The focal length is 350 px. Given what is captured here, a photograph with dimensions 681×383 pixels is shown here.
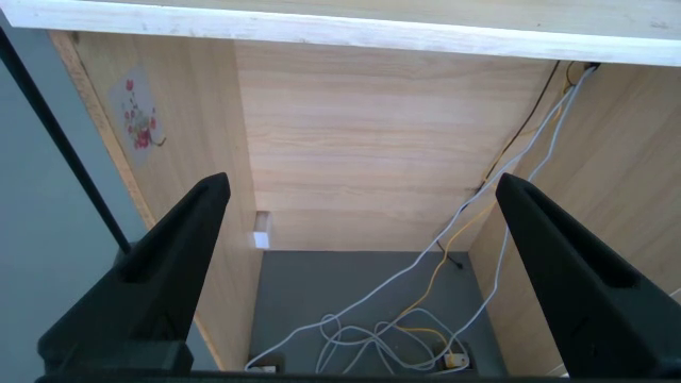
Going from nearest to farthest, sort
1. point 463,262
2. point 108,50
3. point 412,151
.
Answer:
1. point 108,50
2. point 412,151
3. point 463,262

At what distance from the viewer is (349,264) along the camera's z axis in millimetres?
1199

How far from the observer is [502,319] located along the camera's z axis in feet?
3.49

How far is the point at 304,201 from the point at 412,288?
0.45 metres

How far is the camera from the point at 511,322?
3.350ft

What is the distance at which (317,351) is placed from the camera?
1.02 metres

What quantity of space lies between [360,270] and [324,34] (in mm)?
1037

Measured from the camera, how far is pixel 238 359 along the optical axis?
86.4 centimetres

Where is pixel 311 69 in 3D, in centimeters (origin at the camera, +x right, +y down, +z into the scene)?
(-6.6, -27.9, 76.1)

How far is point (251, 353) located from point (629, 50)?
1.03 meters

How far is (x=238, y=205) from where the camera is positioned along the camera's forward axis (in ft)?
2.61

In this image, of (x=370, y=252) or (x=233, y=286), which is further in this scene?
(x=370, y=252)

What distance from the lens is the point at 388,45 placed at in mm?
210

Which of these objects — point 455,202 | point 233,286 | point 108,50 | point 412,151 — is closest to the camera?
point 108,50

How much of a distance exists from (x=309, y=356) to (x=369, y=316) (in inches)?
8.38

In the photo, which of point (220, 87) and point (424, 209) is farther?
point (424, 209)

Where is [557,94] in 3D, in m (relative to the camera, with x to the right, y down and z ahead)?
(0.486, -0.242, 0.813)

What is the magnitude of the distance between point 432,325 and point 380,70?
0.76 m

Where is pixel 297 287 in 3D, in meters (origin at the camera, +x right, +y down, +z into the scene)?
(-0.141, 0.275, 1.133)

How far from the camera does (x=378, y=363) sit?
1.02 meters

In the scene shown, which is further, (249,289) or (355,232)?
(355,232)

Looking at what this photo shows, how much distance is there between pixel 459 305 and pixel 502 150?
19.81 inches

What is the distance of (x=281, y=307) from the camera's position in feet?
3.57
